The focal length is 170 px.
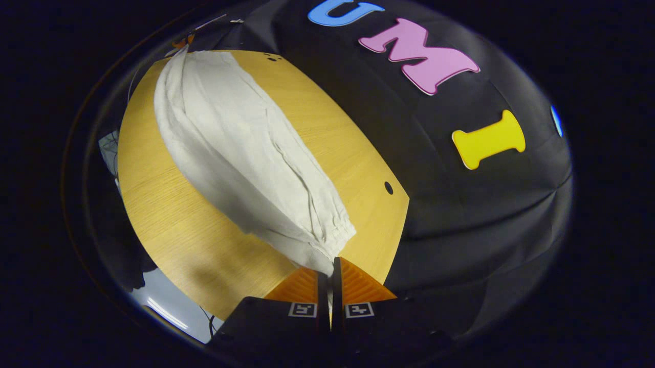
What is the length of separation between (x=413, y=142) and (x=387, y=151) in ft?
0.40

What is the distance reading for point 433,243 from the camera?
64.1cm

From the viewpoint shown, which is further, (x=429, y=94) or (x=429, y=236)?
(x=429, y=236)

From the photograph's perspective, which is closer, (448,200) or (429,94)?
(429,94)

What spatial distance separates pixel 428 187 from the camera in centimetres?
64.1

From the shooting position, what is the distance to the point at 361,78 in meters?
0.48

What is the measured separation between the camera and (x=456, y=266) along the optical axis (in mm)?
497

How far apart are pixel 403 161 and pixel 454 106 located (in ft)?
1.14

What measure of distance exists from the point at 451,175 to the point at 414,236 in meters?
0.40

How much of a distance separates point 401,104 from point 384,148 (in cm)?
23.0

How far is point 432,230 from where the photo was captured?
2.215ft

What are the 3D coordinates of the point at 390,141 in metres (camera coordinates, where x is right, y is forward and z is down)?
(0.248, 0.607, -0.212)

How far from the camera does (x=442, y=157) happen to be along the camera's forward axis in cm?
51.8

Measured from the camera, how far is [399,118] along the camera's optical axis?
0.52 m

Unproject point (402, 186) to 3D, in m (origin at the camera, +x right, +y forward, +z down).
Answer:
(0.351, 0.721, -0.007)

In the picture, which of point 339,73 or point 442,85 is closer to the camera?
point 442,85

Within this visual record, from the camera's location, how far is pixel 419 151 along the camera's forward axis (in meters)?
0.56
